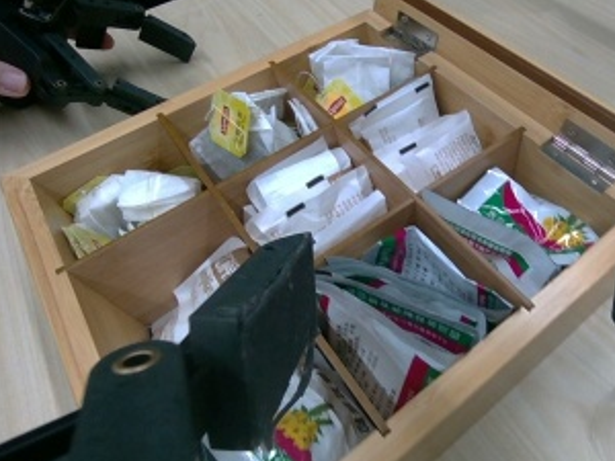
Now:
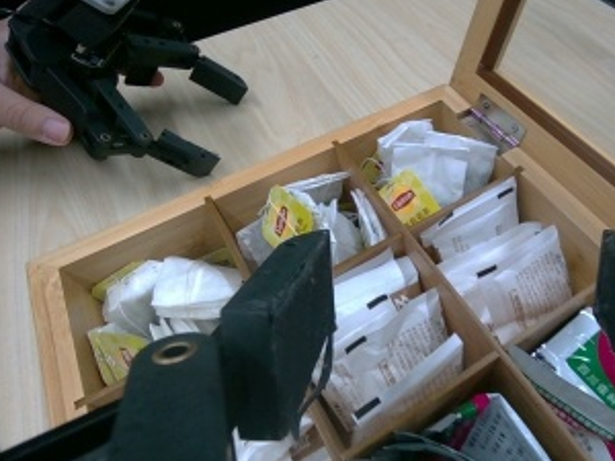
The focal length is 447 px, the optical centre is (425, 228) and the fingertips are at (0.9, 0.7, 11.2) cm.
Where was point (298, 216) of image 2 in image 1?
[237, 110]
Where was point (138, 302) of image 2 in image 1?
[106, 210]
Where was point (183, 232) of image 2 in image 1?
[141, 148]
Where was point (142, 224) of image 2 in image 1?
[101, 139]
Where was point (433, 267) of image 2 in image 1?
[364, 154]
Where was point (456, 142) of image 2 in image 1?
[379, 53]
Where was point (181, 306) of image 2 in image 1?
[144, 205]
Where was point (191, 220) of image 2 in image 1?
[147, 136]
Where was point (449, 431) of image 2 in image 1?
[373, 255]
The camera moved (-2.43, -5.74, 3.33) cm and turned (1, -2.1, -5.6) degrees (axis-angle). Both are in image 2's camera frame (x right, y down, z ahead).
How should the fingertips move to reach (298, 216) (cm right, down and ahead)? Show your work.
In image 1: (237, 110)
Lens distortion: small
With the camera's turn undone = (237, 110) rotated by (-1, 2.1, 5.6) degrees = (269, 103)
Parallax in y = 103 - 216 = -113 px
Pixels from centre = 103 - 228 = -125 px
Depth = (focal length * move down - pixels from centre * move ahead) / parallax = (447 * (-5.74) - (-125) * 3.33) / (-113) = (-2565.78 - (-416.25)) / (-113) = -2149.53 / (-113) = 19.0 cm
Right of the camera = (x - centre x) * depth / focal length = (298 - 425) * 19.0 / 447 = -5.4 cm
Down from the camera = (y - centre y) * depth / focal length = (216 - 228) * 19.0 / 447 = -0.5 cm
From the fingertips = (right, down, depth) - fingertips = (-5.4, -0.5, 19.0) - (0.9, 0.7, 11.2) = (-6.3, -1.2, 7.8) cm
Between the fingers? no
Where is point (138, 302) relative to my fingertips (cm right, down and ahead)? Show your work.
In image 1: (106, 210)
Lens distortion: small
With the camera's turn undone = (106, 210) rotated by (-1, 2.1, 5.6) degrees = (133, 189)
Parallax in y = 189 - 302 = -113 px
Pixels from centre = 189 - 228 = -39 px
Depth = (focal length * move down - pixels from centre * move ahead) / parallax = (447 * (-5.74) - (-39) * 3.33) / (-113) = (-2565.78 - (-129.87)) / (-113) = -2435.91 / (-113) = 21.6 cm
Right of the camera = (x - centre x) * depth / focal length = (138 - 425) * 21.6 / 447 = -13.9 cm
Down from the camera = (y - centre y) * depth / focal length = (302 - 228) * 21.6 / 447 = 3.6 cm
From the fingertips = (right, down, depth) - fingertips = (-13.9, 3.6, 21.6) - (0.9, 0.7, 11.2) = (-14.8, 2.9, 10.4) cm
Between the fingers? no
